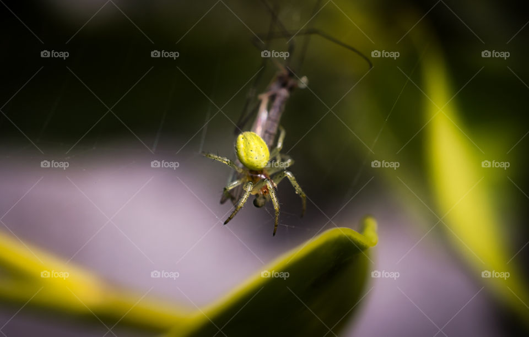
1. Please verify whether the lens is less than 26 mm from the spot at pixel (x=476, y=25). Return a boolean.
false
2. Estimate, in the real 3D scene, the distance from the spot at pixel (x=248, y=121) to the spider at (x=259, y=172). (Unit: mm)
7 mm
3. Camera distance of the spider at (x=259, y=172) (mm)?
59 mm
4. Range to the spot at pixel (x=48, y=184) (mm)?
52 mm
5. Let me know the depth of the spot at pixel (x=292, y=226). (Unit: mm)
51 mm
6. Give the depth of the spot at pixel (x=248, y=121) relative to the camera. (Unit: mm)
59 mm
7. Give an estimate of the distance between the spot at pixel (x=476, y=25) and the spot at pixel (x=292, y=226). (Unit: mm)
33 mm
